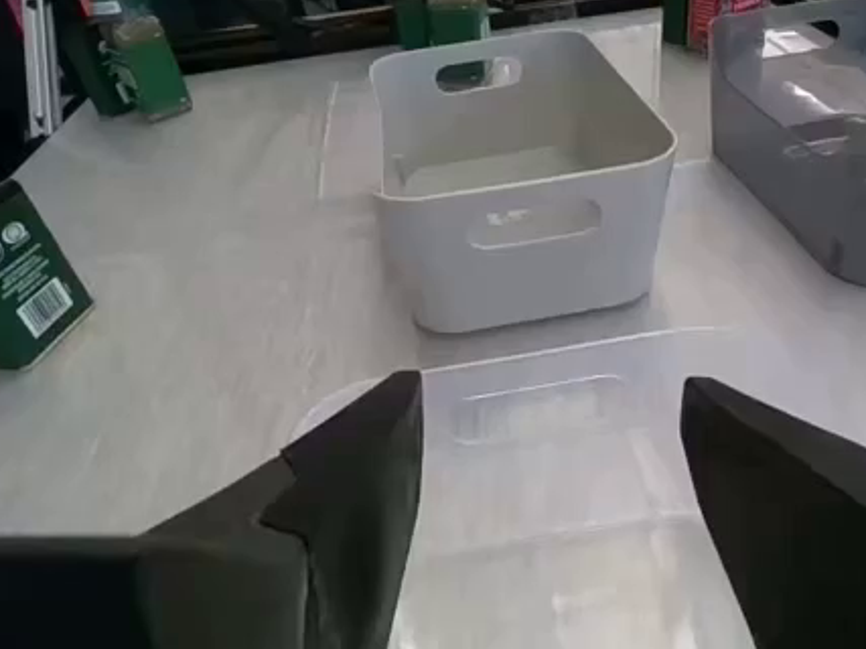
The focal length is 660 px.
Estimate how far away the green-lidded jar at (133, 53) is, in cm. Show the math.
Physical size ≈ 5.7 cm
Edge pixels: (109, 64), (166, 41)
Size in the image = √((166 − 109)² + (64 − 41)²) = 61 px
Depth = focal length × physical size ÷ size in the image = 660 × 5.7 ÷ 61 = 61.7 cm
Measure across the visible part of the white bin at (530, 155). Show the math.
Physical size ≈ 12.6 cm
Edge pixels: (381, 200), (671, 155)
Size in the image = √((671 − 381)² + (200 − 155)²) = 293 px
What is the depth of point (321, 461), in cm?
7.2
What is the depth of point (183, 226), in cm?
44.9
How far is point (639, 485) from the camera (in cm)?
25.3
